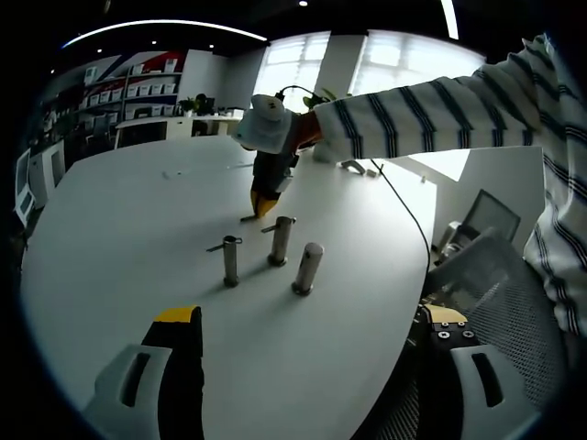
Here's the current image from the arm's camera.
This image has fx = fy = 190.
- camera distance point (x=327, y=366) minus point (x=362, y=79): -194.4 cm
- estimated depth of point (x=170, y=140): 73.4 cm
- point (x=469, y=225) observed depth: 102.4 cm
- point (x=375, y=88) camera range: 204.7 cm
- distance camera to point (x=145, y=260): 18.8 cm
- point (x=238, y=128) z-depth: 21.3 cm
